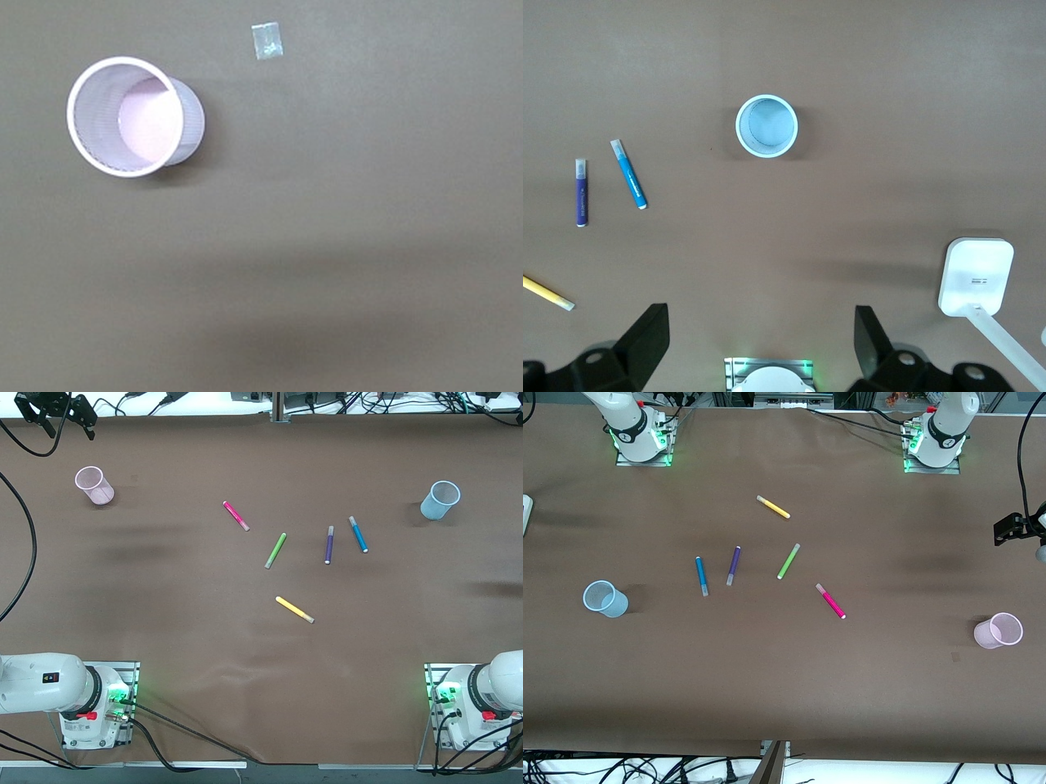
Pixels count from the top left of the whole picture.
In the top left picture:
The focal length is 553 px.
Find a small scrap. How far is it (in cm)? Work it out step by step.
Pixel: (266, 40)
Edge pixels: (264, 23), (270, 58)
Size in pixels = √((270 - 264)² + (58 - 23)²) = 36 px
Physical size ≈ 3.1 cm
Depth = focal length × physical size / size in pixels = 553 × 3.1 / 36 = 47.6 cm
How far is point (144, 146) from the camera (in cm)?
52.1
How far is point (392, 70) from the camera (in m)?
0.501
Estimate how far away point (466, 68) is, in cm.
49.9
